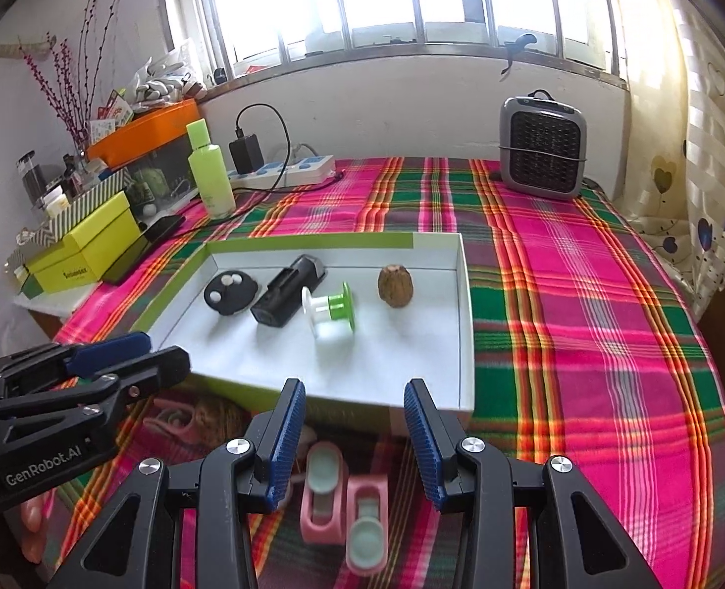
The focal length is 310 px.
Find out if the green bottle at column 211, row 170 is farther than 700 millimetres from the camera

no

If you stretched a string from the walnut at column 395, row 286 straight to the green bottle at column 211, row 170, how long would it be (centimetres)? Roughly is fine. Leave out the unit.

33

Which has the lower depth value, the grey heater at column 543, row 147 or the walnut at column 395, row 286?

walnut

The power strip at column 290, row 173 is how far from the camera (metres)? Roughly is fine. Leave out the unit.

0.44

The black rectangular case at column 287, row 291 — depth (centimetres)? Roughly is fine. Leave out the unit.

22

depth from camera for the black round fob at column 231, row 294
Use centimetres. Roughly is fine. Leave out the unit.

23

